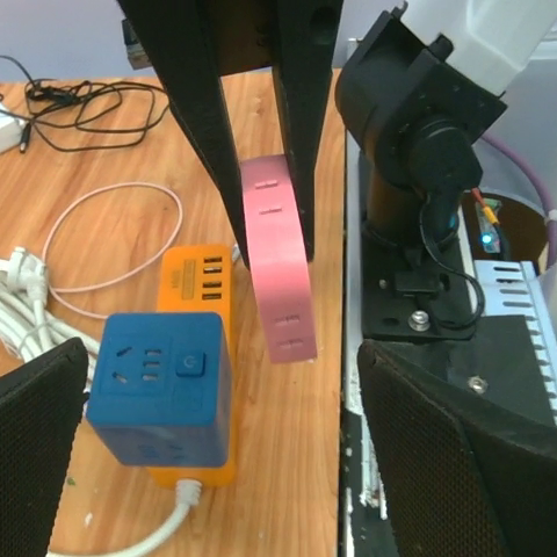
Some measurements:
Prompt: How much do the fingers need to go left or right to get in line with the blue socket cube (cm)? Answer in a sentence.
Response: Centering the tool tip on the blue socket cube calls for a sideways translation of 2.7 cm to the left.

Prompt: Looking down the gripper's axis, how far ahead of the tips is the blue socket cube (cm)? Answer in a sentence.
Response: The forward offset of the blue socket cube from the gripper's fingertips along the gripper's axis is 2.6 cm.

